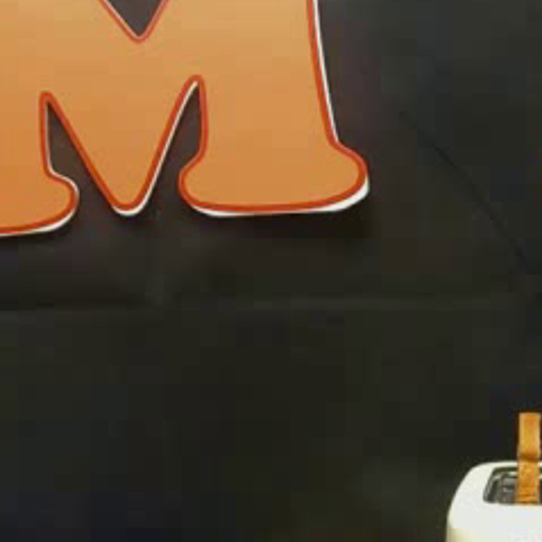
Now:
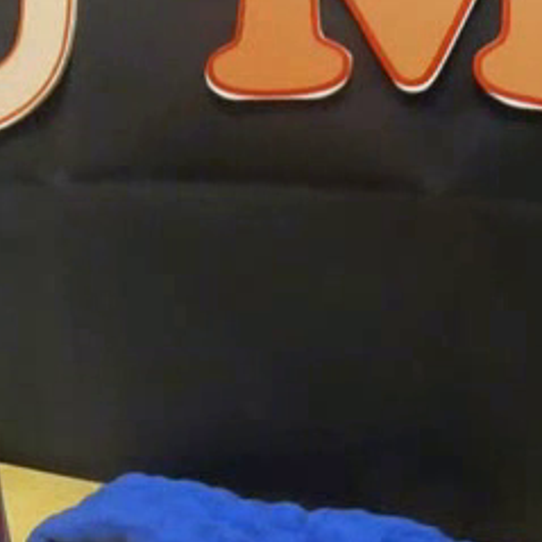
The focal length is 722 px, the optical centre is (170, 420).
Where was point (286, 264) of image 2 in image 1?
[41, 377]
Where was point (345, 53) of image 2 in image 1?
[71, 184]
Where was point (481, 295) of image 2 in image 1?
[208, 385]
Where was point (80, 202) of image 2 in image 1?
out of view
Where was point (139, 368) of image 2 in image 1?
out of view
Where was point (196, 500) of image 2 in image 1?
out of view
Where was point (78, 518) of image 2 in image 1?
out of view
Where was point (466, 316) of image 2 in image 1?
[198, 405]
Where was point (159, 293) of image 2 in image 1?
out of view
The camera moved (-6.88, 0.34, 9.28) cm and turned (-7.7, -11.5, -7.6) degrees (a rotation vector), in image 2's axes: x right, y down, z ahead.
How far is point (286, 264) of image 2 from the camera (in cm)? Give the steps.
In image 1: (41, 377)
Lens distortion: too large to triangulate
Depth by eye ~ 57.8 cm
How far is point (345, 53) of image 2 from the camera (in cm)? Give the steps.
In image 1: (71, 184)
Lens distortion: too large to triangulate
Depth by eye ~ 50.1 cm
